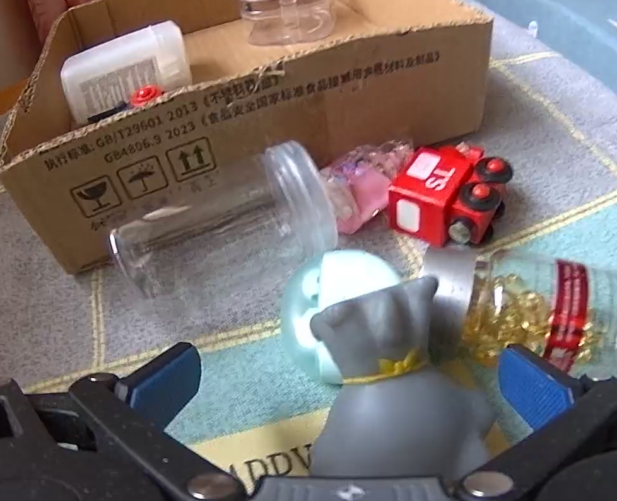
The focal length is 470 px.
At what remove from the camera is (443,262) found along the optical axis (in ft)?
0.541

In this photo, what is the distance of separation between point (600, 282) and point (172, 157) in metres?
0.184

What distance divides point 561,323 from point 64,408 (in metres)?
0.148

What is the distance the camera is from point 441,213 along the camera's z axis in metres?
0.203

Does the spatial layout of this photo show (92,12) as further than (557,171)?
Yes

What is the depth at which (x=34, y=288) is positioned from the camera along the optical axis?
22.7 cm

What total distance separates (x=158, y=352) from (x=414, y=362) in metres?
0.114

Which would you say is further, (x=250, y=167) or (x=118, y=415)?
(x=250, y=167)

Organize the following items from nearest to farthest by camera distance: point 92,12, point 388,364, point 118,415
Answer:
point 118,415, point 388,364, point 92,12

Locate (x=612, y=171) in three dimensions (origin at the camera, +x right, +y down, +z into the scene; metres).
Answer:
(0.185, -0.048, 0.242)

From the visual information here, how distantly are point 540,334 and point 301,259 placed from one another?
0.347ft

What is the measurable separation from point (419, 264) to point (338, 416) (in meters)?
0.097

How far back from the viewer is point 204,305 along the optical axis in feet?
0.692

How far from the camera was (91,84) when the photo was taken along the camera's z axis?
262 mm

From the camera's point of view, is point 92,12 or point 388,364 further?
point 92,12

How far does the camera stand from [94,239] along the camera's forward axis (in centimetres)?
21.9

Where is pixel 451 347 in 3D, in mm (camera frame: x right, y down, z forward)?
(51, 35, 162)

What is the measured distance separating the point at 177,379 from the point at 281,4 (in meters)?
0.293

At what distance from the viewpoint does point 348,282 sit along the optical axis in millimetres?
185

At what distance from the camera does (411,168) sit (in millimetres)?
218

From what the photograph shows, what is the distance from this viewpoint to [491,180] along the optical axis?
207 mm

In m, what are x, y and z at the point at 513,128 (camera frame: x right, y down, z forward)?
(0.130, -0.079, 0.275)

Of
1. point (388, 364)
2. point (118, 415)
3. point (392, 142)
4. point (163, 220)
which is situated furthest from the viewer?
point (392, 142)
